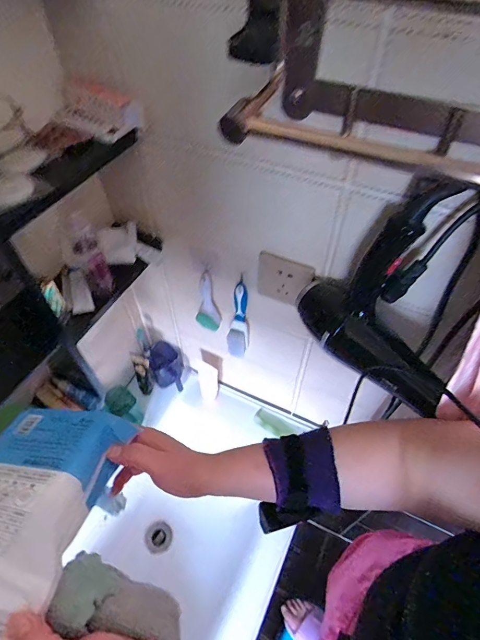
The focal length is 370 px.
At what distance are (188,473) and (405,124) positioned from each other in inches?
15.37

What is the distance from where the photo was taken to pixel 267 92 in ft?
0.967

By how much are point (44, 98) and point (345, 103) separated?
15.40 inches

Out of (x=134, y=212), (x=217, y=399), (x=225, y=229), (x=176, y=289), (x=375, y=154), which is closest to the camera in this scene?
(x=375, y=154)

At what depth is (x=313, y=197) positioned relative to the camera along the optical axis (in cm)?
45.0

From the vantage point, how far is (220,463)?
15.19 inches

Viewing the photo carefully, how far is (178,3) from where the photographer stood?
0.372 meters

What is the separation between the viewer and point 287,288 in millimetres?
570

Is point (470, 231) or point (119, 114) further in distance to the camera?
point (119, 114)

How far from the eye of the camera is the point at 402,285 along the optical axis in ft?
1.407

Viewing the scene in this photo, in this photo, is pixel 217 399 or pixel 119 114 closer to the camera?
pixel 119 114

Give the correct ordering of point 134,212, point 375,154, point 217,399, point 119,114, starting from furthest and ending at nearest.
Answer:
point 217,399
point 134,212
point 119,114
point 375,154

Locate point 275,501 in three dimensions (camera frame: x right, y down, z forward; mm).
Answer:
(38, 194, 401)

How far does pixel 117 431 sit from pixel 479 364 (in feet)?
1.116

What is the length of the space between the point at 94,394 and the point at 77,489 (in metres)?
0.334

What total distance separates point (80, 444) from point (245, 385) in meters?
0.579

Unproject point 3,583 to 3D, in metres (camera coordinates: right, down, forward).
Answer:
(-0.163, 0.182, 0.259)

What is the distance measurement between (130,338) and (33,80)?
0.491 metres

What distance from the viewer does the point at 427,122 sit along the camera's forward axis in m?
0.327

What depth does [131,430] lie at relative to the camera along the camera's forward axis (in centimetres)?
38.6

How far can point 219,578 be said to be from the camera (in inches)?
33.38

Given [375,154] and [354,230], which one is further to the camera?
[354,230]

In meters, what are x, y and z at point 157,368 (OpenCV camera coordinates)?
(-0.198, 0.115, 0.895)
